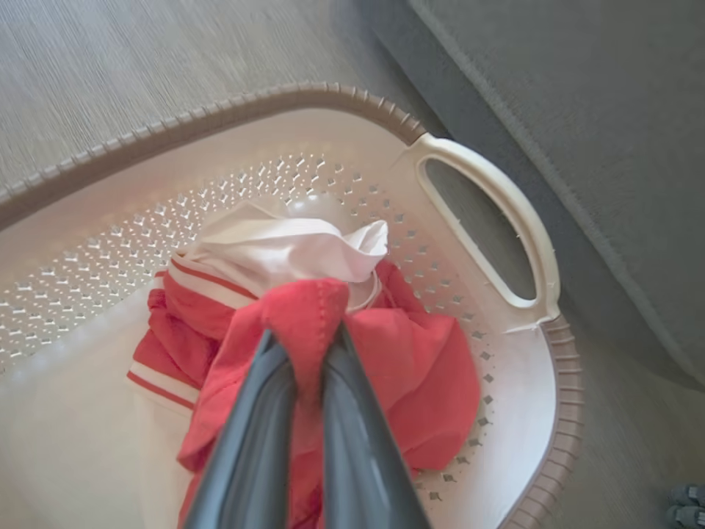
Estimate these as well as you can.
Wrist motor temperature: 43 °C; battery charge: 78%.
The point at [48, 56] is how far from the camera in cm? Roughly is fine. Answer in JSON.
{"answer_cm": 28}
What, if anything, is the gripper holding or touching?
The gripper is pinching a piece of red fabric.
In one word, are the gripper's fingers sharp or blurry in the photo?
Blurry
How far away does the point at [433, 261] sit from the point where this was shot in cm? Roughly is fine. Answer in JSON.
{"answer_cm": 23}
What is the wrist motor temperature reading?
43 °C
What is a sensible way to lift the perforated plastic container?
By its handles
